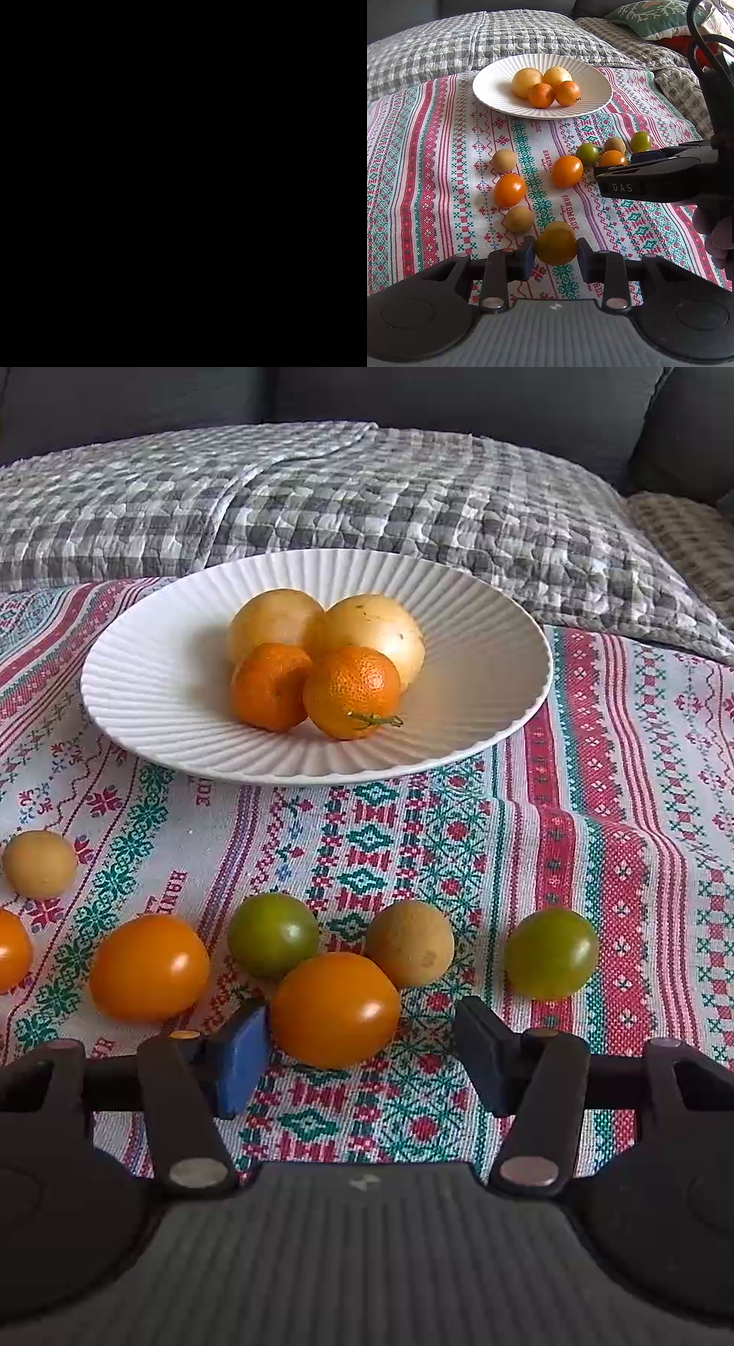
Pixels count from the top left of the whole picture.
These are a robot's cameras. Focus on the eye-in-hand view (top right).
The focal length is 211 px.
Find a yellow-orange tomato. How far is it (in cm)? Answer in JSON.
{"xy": [556, 246], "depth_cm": 14.0}
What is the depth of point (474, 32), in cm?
34.0
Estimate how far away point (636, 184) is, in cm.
13.5
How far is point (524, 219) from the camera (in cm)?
18.8
